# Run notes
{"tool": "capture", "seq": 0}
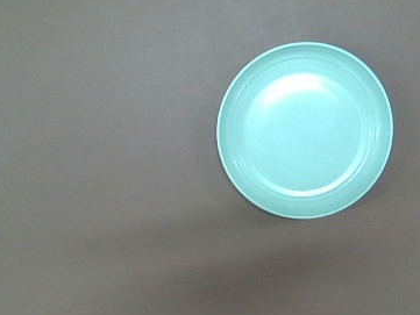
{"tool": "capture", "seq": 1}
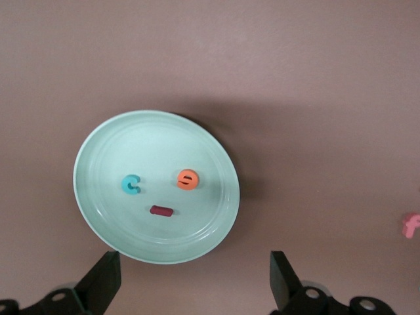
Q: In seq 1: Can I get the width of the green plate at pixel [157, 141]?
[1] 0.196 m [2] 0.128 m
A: 1
